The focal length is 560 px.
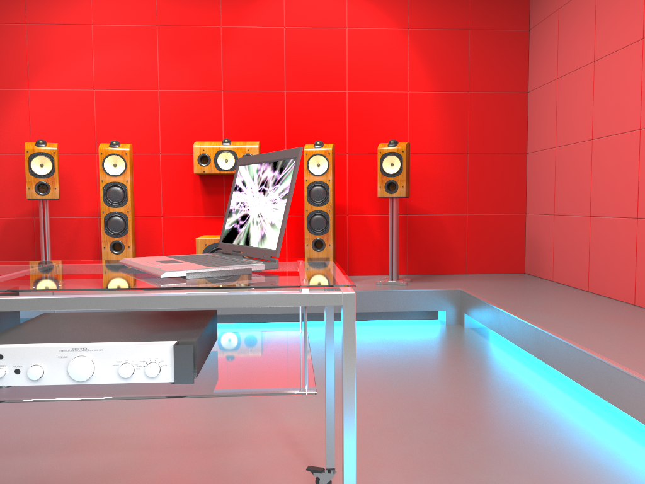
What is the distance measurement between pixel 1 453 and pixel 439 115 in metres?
3.80

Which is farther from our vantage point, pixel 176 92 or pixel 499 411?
pixel 176 92

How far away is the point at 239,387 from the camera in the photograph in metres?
1.11

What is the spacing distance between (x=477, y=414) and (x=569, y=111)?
8.49 feet

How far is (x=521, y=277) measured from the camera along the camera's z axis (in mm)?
4444

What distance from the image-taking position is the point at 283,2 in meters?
4.43

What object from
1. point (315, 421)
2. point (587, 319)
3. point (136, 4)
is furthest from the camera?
point (136, 4)

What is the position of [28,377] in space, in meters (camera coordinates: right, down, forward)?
(-0.57, 0.26, 1.08)

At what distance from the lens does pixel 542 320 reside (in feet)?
9.26

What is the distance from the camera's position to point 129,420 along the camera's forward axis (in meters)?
2.19

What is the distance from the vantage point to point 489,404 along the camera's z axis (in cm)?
235

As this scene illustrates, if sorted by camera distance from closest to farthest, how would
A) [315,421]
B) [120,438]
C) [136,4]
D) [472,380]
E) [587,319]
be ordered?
[120,438] < [315,421] < [472,380] < [587,319] < [136,4]

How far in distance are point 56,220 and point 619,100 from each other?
410 cm

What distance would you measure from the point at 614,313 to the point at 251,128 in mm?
2911

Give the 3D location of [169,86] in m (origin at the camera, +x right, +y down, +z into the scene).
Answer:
(-1.21, -1.24, 4.43)

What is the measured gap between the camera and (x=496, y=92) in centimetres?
459

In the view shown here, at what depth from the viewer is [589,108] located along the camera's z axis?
12.0 feet

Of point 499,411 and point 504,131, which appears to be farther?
point 504,131

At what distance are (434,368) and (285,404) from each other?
890 millimetres

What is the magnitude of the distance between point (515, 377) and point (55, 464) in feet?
6.59

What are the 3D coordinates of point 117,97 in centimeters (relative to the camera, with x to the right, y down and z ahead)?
(-162, -114, 441)

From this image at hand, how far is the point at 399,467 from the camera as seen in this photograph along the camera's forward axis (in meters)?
1.79

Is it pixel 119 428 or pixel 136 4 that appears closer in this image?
pixel 119 428
